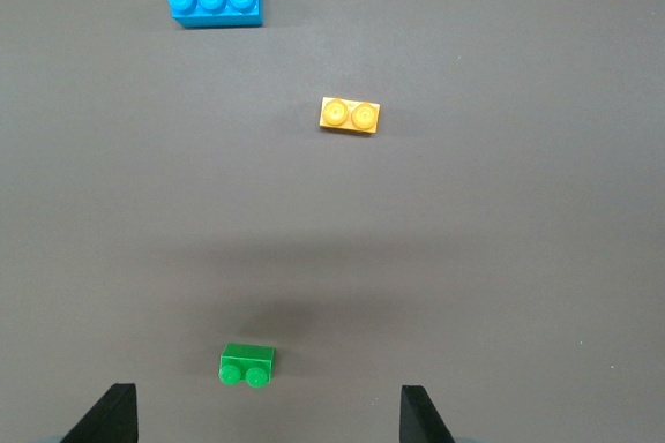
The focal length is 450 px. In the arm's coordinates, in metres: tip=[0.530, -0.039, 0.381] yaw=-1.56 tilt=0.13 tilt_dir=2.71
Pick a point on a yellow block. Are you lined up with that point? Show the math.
Yellow block: pixel (343, 114)
Where the gripper would land: (308, 212)
Gap right in the image: about 0.040 m
Gap up in the image: about 0.114 m
Image right, in the arm's axes = (cos(yaw), sin(yaw)) = (cos(-1.56), sin(-1.56)) = (0.011, -1.000)
Image up, in the arm's axes = (-sin(yaw), cos(yaw)) = (1.000, 0.011)
Move = gap right * image right + gap up * image up = 0.040 * (0.011, -1.000) + 0.114 * (1.000, 0.011) = (0.114, -0.039) m
Target = tip + move = (0.530, -0.039) + (0.114, -0.039) = (0.644, -0.078) m
Distance to move = sqrt(0.114^2 + (-0.039)^2) = 0.120 m
Lined up (within 0.02 m)? 0.120 >= 0.02, so no
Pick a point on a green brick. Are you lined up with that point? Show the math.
Green brick: pixel (247, 362)
Where the gripper would land: (308, 212)
Gap right in the image: about -0.075 m
Gap up in the image: about -0.178 m
Image right, in the arm's axes = (cos(yaw), sin(yaw)) = (cos(-1.56), sin(-1.56)) = (0.011, -1.000)
Image up, in the arm's axes = (-sin(yaw), cos(yaw)) = (1.000, 0.011)
Move = gap right * image right + gap up * image up = -0.075 * (0.011, -1.000) + (-0.178) * (1.000, 0.011) = (-0.179, 0.073) m
Target = tip + move = (0.530, -0.039) + (-0.179, 0.073) = (0.351, 0.034) m
Distance to move = sqrt((-0.179)^2 + 0.073^2) = 0.193 m
Lined up (within 0.02 m)? 0.193 >= 0.02, so no
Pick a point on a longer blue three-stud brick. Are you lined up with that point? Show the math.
Longer blue three-stud brick: pixel (209, 5)
Where the gripper would land: (308, 212)
Gap right in the image: about -0.099 m
Gap up in the image: about 0.228 m
Image right, in the arm's axes = (cos(yaw), sin(yaw)) = (cos(-1.56), sin(-1.56)) = (0.011, -1.000)
Image up, in the arm's axes = (-sin(yaw), cos(yaw)) = (1.000, 0.011)
Move = gap right * image right + gap up * image up = -0.099 * (0.011, -1.000) + 0.228 * (1.000, 0.011) = (0.227, 0.102) m
Target = tip + move = (0.530, -0.039) + (0.227, 0.102) = (0.757, 0.063) m
Distance to move = sqrt(0.227^2 + 0.102^2) = 0.249 m
Lined up (within 0.02 m)? 0.249 >= 0.02, so no
